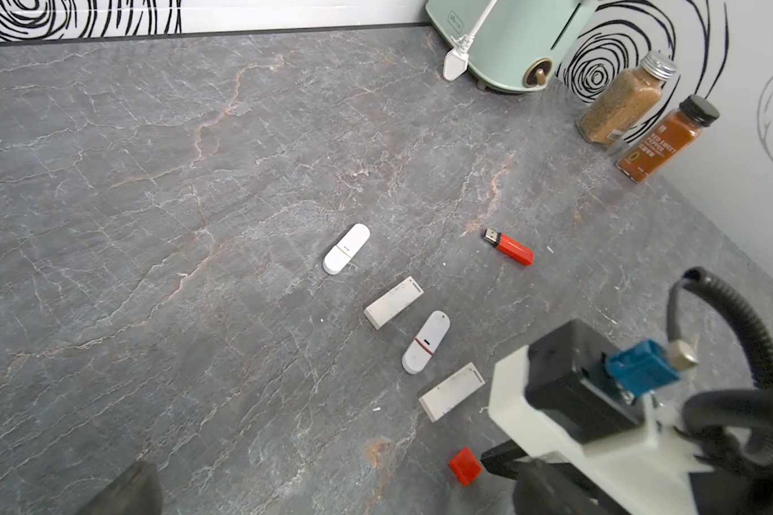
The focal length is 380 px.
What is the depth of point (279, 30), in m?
0.491
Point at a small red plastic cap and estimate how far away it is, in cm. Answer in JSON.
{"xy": [465, 464], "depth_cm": 26.0}
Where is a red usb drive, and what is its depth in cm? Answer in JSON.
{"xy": [510, 248], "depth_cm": 38.4}
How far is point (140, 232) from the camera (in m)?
0.285
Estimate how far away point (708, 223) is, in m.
0.549
